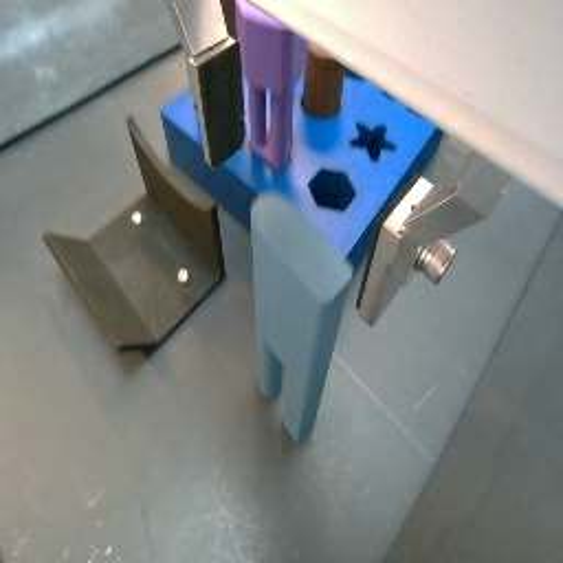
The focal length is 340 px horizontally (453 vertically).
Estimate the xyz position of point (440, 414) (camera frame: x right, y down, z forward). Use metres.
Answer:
(0.133, 0.080, 0.273)

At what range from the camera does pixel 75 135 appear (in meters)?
0.414

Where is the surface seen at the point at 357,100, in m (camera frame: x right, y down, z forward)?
(0.089, -0.147, 0.368)

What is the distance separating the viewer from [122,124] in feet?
1.388

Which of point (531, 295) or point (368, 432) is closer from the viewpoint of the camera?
point (368, 432)

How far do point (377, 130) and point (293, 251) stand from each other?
0.816 feet

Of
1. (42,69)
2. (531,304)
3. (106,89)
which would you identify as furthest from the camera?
(106,89)

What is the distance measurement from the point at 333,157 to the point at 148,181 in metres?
0.183

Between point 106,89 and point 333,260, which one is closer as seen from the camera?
point 333,260

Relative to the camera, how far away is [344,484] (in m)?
0.249

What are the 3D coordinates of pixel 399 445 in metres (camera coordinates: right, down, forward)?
(0.095, 0.094, 0.262)

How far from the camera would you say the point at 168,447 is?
10.19 inches

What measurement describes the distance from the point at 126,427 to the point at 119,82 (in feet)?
1.187

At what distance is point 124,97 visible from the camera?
0.447 m

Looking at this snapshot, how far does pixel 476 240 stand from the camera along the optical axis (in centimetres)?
35.1

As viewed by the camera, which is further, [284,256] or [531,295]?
[531,295]

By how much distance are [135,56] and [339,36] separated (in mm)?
475

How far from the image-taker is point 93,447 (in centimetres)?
25.8

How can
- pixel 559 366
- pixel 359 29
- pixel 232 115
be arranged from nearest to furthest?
pixel 359 29
pixel 232 115
pixel 559 366

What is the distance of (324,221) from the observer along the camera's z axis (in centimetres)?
29.2

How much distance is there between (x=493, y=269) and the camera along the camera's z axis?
1.100ft

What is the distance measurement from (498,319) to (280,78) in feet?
0.823

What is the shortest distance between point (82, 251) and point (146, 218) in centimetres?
6.3
